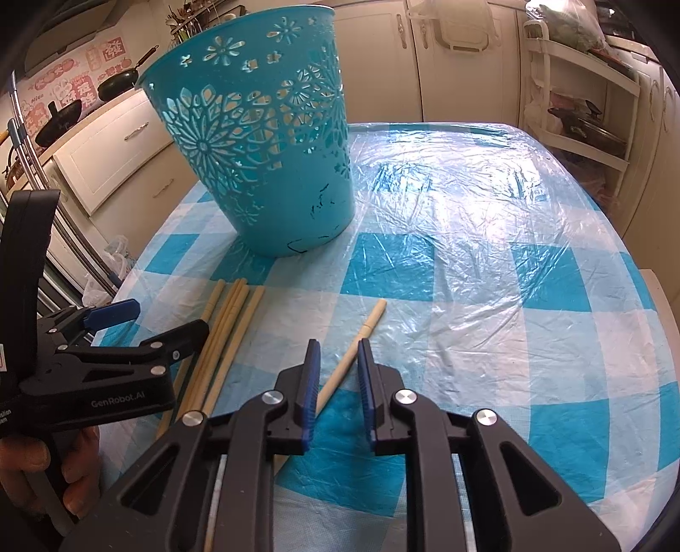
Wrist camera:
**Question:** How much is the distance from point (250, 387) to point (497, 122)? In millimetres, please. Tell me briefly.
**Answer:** The Euclidean distance from point (250, 387) to point (497, 122) measures 1030 mm.

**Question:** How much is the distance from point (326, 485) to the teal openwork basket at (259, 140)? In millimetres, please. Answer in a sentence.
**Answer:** The Euclidean distance from point (326, 485) to the teal openwork basket at (259, 140) measures 165 mm.

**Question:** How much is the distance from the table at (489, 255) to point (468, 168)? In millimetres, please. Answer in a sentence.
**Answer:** The Euclidean distance from the table at (489, 255) to point (468, 168) measures 120 mm.

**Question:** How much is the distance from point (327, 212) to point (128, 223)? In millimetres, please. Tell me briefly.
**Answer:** The Euclidean distance from point (327, 212) to point (128, 223) measures 1156 mm.

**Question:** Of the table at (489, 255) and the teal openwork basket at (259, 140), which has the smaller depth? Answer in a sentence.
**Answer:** In the comparison between the table at (489, 255) and the teal openwork basket at (259, 140), the closer to the camera is the teal openwork basket.

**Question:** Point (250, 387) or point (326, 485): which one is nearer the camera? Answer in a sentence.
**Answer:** Between point (250, 387) and point (326, 485), the one more in the foreground is point (326, 485).

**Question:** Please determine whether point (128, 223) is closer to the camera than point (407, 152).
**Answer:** No

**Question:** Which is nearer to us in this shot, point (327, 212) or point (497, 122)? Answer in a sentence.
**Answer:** Point (327, 212) and point (497, 122) differ in depth, and the closer of them is point (327, 212).

